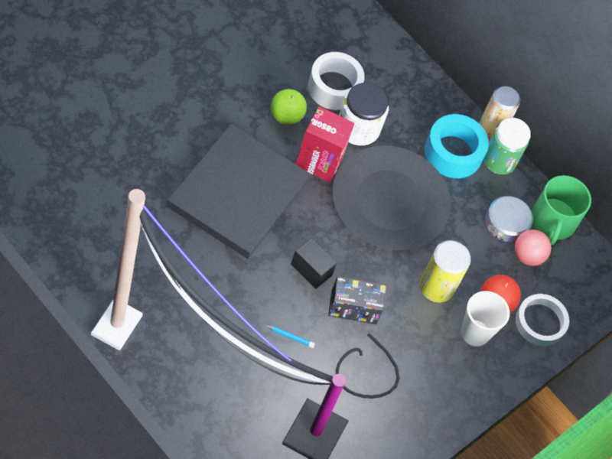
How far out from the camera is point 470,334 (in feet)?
9.549

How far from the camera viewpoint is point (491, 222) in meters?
3.047

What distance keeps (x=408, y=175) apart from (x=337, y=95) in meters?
0.203

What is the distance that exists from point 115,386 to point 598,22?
1.268 metres

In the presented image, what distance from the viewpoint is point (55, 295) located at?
285.6cm

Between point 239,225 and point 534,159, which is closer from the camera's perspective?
point 239,225

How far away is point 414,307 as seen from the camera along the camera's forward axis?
116.73 inches

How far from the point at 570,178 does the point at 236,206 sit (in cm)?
62.8

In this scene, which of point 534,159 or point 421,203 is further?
point 534,159

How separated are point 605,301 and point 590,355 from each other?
72.8cm

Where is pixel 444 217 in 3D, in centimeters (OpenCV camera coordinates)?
(25.9, -2.2, 305.2)

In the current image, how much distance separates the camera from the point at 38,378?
266.8 cm

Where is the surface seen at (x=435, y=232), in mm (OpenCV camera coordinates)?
(240, 5, 3033)

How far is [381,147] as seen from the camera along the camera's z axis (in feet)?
10.185

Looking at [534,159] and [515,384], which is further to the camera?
[534,159]

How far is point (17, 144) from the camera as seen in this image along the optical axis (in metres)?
2.991

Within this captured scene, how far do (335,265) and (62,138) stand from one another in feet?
1.832

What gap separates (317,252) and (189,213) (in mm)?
242

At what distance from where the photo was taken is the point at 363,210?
9.981 ft

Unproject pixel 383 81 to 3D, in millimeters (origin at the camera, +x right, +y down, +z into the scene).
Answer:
(152, -289, 3199)

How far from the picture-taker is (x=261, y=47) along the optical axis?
10.466 ft
